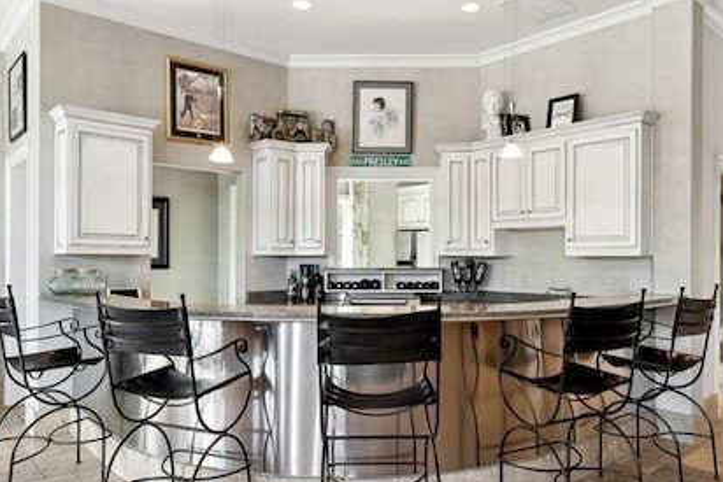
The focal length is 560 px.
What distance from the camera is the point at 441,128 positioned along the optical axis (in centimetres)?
559

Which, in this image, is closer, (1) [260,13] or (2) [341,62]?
(1) [260,13]

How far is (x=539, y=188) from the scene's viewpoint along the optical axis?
4657 mm

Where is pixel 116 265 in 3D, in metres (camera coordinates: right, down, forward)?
(-1.88, 0.19, 4.36)

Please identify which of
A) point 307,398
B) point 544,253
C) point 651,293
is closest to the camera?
point 307,398

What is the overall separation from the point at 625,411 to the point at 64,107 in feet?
14.6

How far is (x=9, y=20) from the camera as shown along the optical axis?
461cm

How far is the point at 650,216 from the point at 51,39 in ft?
15.0

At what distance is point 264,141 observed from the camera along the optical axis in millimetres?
5208

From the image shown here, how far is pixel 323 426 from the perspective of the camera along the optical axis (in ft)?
7.67

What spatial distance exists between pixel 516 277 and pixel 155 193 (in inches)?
150

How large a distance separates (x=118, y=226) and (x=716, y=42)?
4.90 meters

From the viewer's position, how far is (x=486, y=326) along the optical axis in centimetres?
282

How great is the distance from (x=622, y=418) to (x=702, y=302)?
1.11 m

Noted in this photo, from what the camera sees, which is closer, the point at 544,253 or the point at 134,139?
the point at 134,139

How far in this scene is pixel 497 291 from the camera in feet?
17.6

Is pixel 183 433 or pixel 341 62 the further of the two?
pixel 341 62

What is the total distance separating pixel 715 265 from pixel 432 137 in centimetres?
272

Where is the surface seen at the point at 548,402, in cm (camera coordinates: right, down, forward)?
(102, 88, 302)

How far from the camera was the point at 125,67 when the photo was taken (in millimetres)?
4521

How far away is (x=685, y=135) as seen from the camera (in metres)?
3.96

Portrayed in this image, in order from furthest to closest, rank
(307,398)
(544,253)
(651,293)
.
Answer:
1. (544,253)
2. (651,293)
3. (307,398)

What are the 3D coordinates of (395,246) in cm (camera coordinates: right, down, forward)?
(35, 5, 558)
